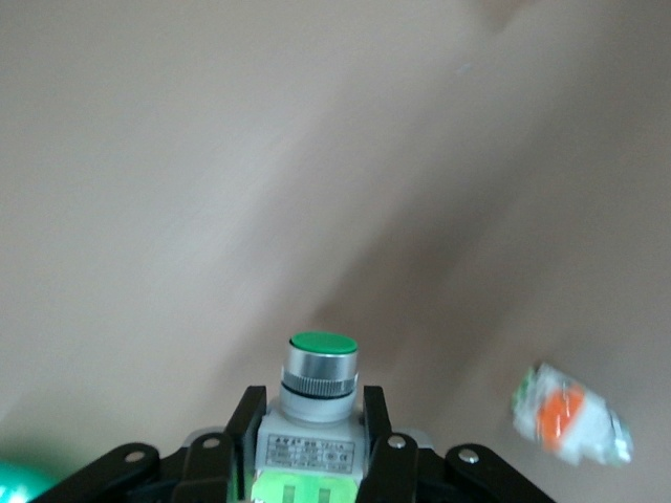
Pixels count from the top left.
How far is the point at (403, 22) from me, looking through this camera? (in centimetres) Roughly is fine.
About 22 cm from the camera.
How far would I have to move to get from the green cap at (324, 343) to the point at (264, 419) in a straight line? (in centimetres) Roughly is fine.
Estimated: 3 cm.
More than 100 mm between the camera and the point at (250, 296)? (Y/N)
Y
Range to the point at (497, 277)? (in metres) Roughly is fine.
Roughly 0.24 m.
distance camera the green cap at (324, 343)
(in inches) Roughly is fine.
Close to 6 in.
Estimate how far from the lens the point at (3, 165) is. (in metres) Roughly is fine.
It's about 0.21 m away.
